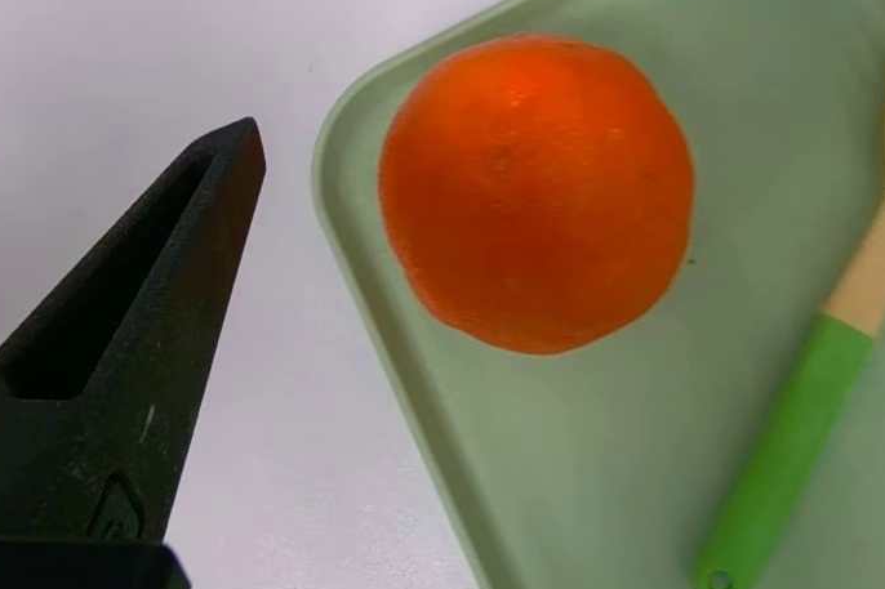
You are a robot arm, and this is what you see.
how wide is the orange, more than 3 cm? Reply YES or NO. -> YES
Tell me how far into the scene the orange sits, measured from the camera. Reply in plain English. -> The depth is 16.6 cm.
